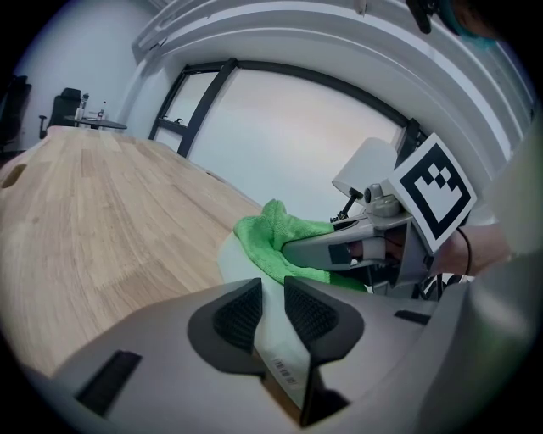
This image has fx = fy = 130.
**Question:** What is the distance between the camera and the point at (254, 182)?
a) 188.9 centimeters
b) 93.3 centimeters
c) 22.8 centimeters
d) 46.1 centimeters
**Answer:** b

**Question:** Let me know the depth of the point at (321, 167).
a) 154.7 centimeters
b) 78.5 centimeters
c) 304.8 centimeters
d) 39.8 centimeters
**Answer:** b

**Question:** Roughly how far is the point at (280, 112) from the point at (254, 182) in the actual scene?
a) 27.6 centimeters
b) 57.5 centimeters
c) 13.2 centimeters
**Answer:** b

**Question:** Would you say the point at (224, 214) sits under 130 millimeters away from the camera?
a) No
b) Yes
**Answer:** a

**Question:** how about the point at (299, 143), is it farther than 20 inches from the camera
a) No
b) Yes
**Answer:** b

